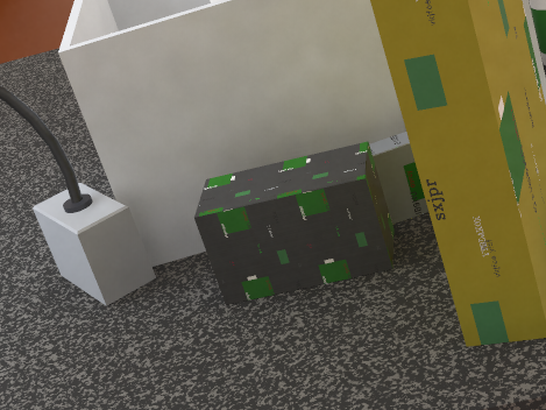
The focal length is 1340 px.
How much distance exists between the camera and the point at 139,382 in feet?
3.50

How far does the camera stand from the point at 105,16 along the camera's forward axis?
1391mm

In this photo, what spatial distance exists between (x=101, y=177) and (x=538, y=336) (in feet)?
2.18

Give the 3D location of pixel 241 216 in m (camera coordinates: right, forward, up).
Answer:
(-0.026, 1.095, -0.009)

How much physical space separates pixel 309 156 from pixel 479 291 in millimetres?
248

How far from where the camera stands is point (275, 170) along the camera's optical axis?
1.13 metres

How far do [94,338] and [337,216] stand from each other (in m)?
0.24

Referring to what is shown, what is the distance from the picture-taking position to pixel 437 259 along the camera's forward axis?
43.26 inches

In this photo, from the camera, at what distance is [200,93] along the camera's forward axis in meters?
1.18

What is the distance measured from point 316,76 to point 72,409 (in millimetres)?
355

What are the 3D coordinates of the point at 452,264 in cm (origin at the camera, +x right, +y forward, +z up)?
(12.6, 93.9, -4.2)

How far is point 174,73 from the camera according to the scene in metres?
1.17

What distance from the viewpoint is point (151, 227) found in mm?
1228

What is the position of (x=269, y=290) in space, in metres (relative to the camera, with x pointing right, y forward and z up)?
(-0.003, 1.125, -0.072)

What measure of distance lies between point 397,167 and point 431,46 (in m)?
0.30

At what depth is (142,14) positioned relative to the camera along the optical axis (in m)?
1.44

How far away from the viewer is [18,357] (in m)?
1.17
